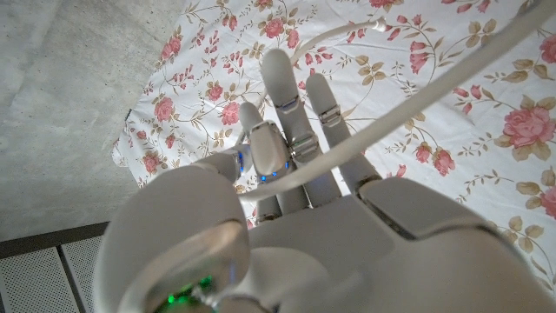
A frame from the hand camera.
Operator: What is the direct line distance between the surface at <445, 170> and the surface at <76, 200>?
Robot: About 139 centimeters apart.
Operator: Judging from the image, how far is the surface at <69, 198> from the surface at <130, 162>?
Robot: approx 54 centimeters
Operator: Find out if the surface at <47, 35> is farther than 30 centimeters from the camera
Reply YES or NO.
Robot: YES.
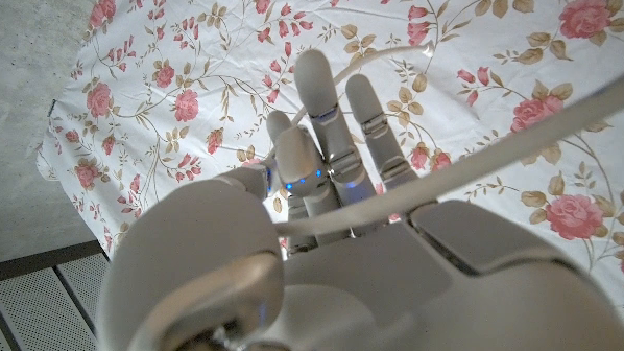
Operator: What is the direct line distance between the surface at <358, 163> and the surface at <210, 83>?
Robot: About 42 centimeters apart.
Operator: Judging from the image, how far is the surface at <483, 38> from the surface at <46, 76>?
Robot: approx 105 centimeters
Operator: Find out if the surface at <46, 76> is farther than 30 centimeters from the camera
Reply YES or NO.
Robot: YES.
